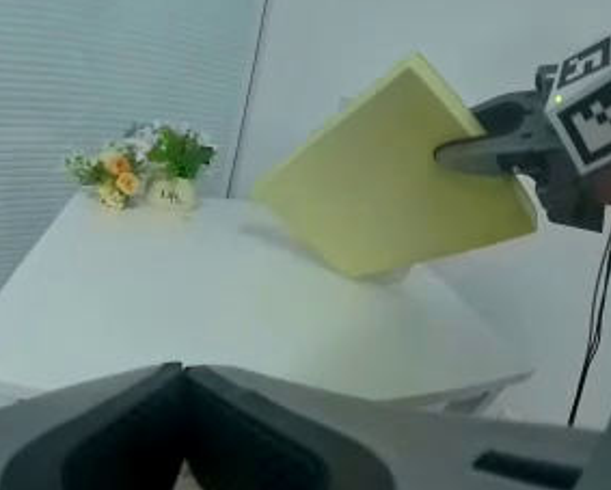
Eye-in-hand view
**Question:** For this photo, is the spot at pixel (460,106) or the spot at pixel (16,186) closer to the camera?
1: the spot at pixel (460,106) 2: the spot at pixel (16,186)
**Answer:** 1

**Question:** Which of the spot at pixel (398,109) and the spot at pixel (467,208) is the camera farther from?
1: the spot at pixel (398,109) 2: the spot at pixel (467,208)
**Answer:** 2

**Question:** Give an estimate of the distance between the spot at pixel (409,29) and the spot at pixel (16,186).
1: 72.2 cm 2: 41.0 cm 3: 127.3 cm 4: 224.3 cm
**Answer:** 3

